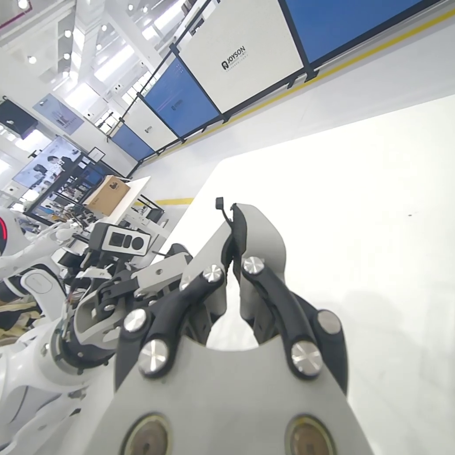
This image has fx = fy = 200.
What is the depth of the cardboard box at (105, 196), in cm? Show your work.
True size ≈ 30.8 cm
Endpoints: (94, 212), (119, 179)
Size in pixels = √((119 − 94)² + (212 − 179)²) = 41 px
Depth = focal length × true size / size in pixels = 200 × 30.8 / 41 = 150.2 cm
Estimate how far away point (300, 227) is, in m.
0.340
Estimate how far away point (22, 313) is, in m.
1.323
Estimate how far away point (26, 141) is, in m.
3.708
